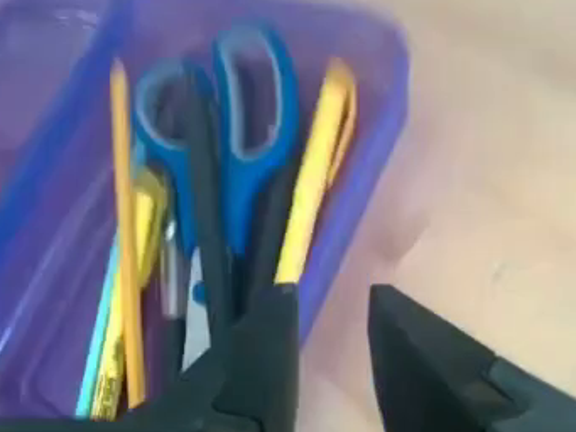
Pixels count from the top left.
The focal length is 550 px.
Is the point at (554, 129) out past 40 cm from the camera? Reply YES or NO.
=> NO
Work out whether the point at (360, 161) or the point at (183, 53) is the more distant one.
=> the point at (183, 53)
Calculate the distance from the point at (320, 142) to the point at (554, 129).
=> approximately 8.6 cm
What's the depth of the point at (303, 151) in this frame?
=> approximately 21.6 cm
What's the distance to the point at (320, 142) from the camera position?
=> approximately 20.7 cm
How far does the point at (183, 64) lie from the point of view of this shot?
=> approximately 23.7 cm
